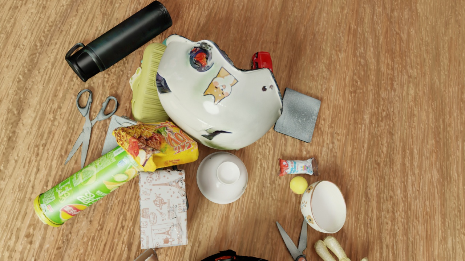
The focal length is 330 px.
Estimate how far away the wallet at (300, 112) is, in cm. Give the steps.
Edges: (304, 94), (291, 137)
Real size parallel to the image plane ~ 11.1 cm
Size in the image = sqrt((304 - 291)**2 + (137 - 94)**2) = 45 px
Distance from the camera = focal length * real size / size in the image = 330 * 11.1 / 45 = 81.4 cm
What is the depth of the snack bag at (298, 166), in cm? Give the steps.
Edges: (279, 167), (317, 166)
Real size parallel to the image plane ~ 8.9 cm
Size in the image = sqrt((317 - 279)**2 + (167 - 166)**2) = 38 px
Distance from the camera = focal length * real size / size in the image = 330 * 8.9 / 38 = 77.3 cm
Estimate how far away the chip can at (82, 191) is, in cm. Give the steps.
Edges: (38, 217), (132, 157)
Real size parallel to the image plane ~ 21.0 cm
Size in the image = sqrt((132 - 38)**2 + (217 - 157)**2) = 112 px
Distance from the camera = focal length * real size / size in the image = 330 * 21.0 / 112 = 61.9 cm
